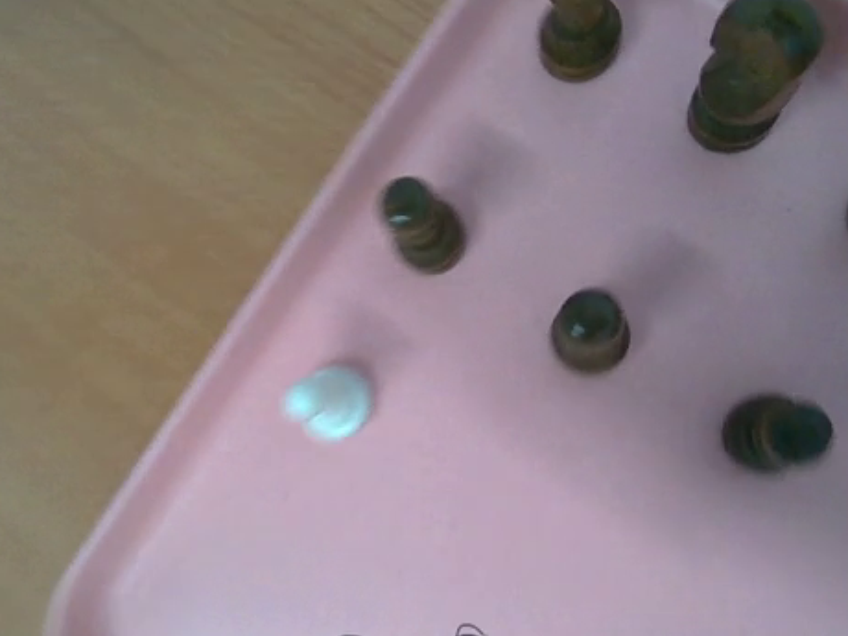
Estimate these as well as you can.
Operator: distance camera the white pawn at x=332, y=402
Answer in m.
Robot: 0.157 metres
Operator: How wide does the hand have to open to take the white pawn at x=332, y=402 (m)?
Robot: 0.018 metres
